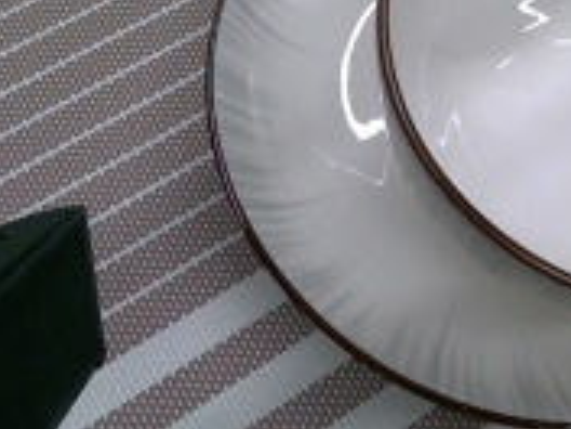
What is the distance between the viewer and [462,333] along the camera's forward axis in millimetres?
177

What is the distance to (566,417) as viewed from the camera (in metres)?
0.15

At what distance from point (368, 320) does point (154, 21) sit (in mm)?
121

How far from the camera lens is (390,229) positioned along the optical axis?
0.633 ft

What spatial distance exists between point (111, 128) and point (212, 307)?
6.3 centimetres

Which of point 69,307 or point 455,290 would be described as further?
point 455,290

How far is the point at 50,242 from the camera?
0.280 feet

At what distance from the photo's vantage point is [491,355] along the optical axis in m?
0.17

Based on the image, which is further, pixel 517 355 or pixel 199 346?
pixel 199 346

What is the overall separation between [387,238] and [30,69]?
0.400 ft

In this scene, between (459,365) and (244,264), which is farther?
(244,264)

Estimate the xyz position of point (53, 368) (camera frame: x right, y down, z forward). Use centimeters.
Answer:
(-2.6, 1.8, 8.5)

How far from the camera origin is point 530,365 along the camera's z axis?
0.17 meters

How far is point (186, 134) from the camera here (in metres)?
0.21

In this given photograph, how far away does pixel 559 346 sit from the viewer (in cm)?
17.5

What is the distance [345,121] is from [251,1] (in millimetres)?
42

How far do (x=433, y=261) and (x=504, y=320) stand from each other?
0.02 meters

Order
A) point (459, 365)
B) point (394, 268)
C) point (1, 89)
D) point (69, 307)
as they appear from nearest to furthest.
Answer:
point (69, 307), point (459, 365), point (394, 268), point (1, 89)

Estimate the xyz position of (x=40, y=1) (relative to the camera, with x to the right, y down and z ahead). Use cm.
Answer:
(-7.7, -6.8, 23.4)

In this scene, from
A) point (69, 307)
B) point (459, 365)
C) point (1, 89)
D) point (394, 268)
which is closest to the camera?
point (69, 307)

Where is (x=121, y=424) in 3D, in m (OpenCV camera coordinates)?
(-0.042, 0.054, 0.190)

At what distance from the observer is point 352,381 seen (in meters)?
0.19
